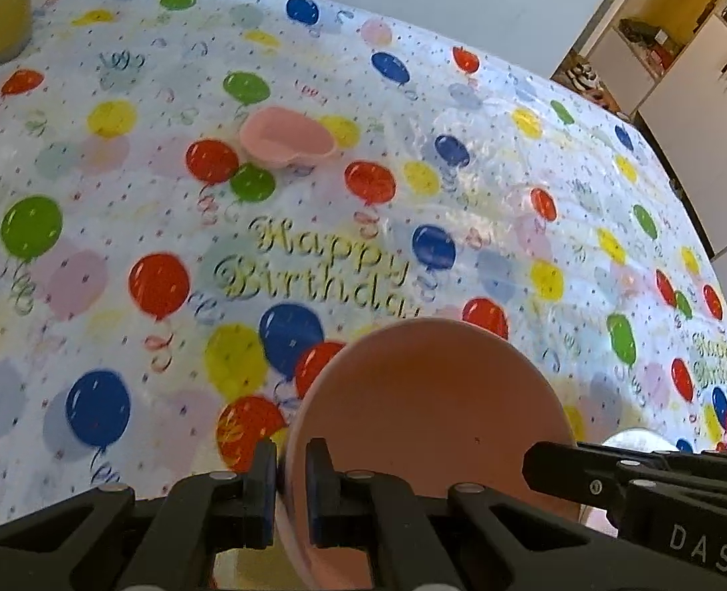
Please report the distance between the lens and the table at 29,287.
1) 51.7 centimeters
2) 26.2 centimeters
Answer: 2) 26.2 centimeters
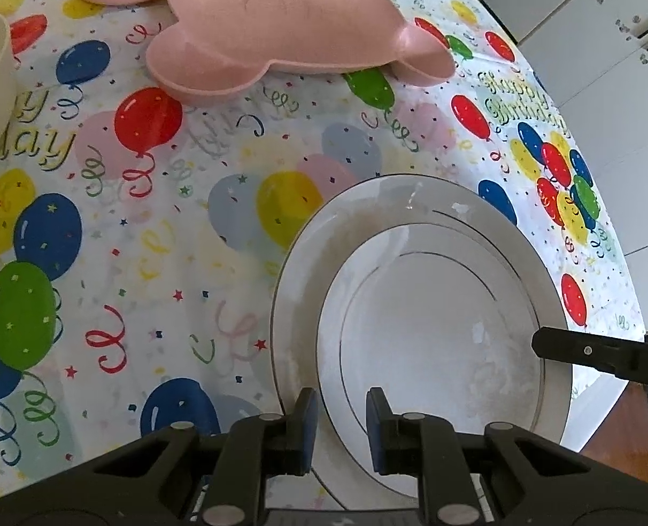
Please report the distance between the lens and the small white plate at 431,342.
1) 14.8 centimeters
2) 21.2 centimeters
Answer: 2) 21.2 centimeters
